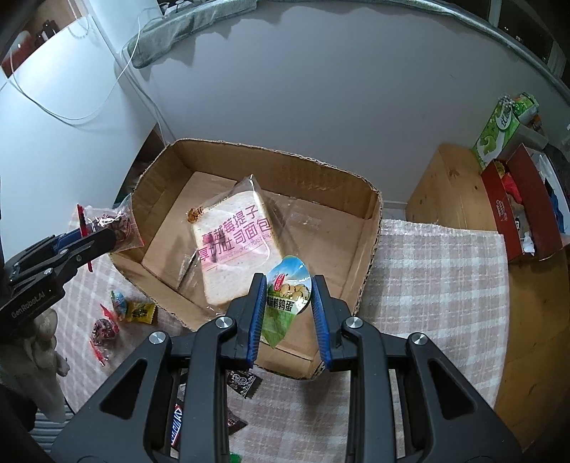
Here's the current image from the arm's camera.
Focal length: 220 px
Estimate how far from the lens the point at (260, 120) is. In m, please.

0.607 m

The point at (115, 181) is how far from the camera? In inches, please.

19.4 in

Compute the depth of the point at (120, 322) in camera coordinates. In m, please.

0.215 m

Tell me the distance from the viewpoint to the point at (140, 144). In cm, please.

56.9 cm

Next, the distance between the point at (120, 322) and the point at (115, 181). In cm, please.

46.9 cm

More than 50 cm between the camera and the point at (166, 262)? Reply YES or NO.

NO

